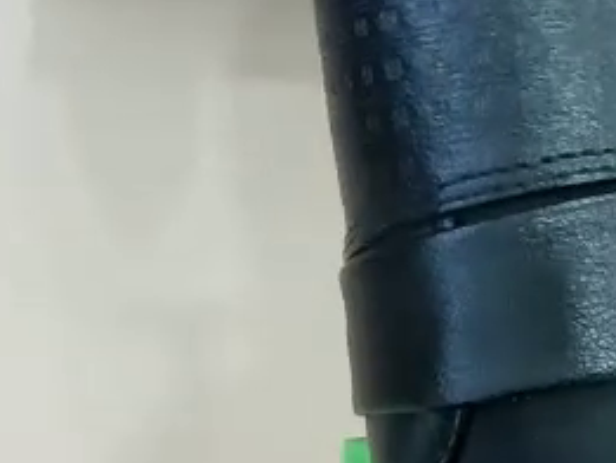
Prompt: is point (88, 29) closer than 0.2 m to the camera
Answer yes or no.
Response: No

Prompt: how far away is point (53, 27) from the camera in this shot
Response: 0.469 m

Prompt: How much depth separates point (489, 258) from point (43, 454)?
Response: 0.342 m

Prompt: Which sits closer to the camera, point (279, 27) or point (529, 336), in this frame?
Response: Point (529, 336)

